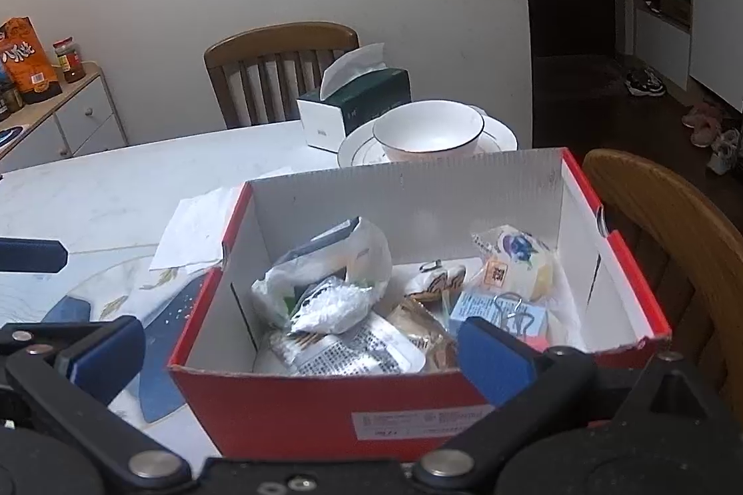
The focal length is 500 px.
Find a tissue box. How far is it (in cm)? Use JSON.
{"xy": [330, 118], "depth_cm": 64.4}
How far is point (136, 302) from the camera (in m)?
0.50
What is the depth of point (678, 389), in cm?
6.6
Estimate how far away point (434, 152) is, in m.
0.45
